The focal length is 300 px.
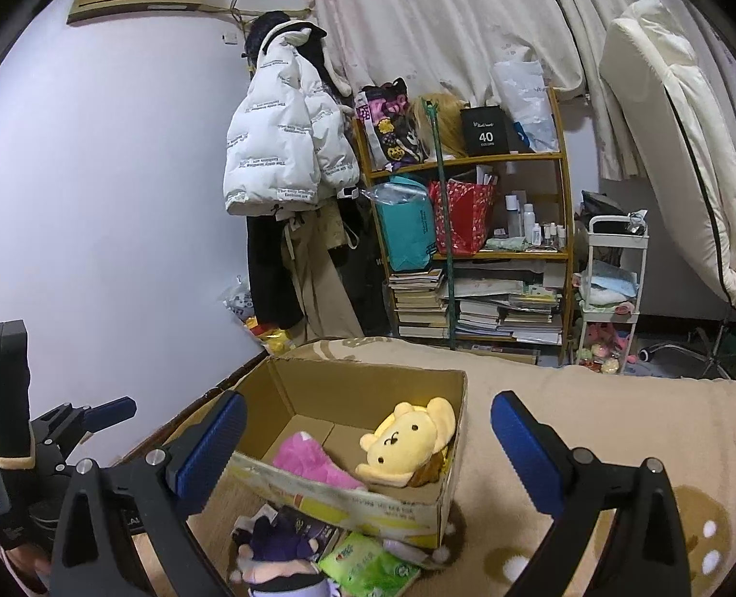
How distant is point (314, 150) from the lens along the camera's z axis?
821 millimetres

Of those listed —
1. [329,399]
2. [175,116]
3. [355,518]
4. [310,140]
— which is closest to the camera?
[355,518]

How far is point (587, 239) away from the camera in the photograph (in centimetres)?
63.5

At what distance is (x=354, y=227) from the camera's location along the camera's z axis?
47.72 inches

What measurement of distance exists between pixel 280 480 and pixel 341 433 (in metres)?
0.157

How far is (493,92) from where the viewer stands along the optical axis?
780 mm

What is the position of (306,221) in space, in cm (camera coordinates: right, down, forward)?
(-22.7, -28.6, 106.8)

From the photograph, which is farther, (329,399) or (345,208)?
(345,208)

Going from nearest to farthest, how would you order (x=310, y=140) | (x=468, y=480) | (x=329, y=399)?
1. (x=468, y=480)
2. (x=329, y=399)
3. (x=310, y=140)

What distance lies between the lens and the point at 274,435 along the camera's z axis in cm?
35.9

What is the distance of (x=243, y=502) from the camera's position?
27.3 cm

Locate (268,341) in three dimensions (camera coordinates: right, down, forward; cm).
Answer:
(-41.8, 17.7, 119.2)

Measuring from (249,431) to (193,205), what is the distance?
1.073 m

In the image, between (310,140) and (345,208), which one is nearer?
(310,140)

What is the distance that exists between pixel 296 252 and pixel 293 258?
0.027 m

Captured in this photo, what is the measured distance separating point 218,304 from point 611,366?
5.049 ft

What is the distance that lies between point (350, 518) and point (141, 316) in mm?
1102

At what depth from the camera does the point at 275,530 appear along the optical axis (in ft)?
0.613

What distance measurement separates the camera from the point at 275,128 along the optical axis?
749 mm

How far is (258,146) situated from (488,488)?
0.921 m

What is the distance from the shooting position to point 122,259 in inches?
32.14

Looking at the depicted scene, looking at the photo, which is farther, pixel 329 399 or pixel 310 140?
pixel 310 140

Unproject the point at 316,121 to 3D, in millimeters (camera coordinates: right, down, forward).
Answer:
(-168, -580, 841)
